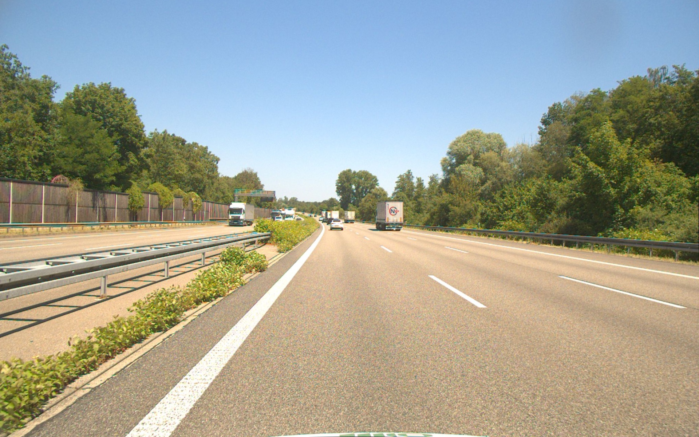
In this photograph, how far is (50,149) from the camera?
55072 millimetres

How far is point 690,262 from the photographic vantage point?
22.2m

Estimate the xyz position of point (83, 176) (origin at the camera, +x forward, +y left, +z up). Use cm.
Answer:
(5788, 2671, 364)

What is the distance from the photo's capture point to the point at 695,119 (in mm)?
62764

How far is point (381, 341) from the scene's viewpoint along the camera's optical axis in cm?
746

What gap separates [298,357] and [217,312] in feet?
11.3

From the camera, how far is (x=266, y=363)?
20.7ft

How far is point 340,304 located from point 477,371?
15.5 feet

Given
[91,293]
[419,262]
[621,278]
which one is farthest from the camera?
[419,262]

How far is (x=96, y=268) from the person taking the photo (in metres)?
9.65

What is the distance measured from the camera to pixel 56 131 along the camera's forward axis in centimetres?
5798

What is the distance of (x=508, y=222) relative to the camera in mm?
51205

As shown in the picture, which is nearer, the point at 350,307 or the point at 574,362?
the point at 574,362

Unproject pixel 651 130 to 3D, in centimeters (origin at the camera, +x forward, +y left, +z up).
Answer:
(6781, -3424, 923)

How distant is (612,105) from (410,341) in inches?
2799

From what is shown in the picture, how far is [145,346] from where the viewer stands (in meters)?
7.15

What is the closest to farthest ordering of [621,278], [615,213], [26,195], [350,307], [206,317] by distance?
[206,317] → [350,307] → [621,278] → [615,213] → [26,195]

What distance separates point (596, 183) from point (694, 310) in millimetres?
30356

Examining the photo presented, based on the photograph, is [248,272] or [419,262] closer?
[248,272]

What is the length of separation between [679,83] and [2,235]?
7315cm

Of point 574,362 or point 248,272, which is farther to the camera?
point 248,272

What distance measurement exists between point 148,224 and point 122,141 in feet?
31.8

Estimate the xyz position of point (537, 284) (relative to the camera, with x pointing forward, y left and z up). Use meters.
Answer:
(14.33, -4.44, -1.62)
